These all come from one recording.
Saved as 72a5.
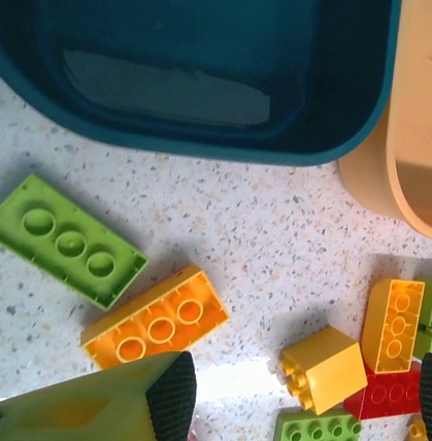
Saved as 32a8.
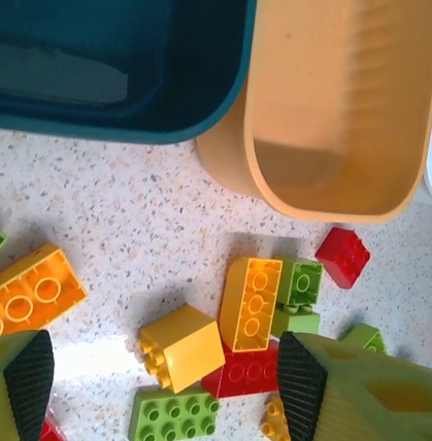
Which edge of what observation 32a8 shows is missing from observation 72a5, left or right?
Right.
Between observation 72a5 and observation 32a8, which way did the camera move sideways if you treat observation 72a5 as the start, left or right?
Right.
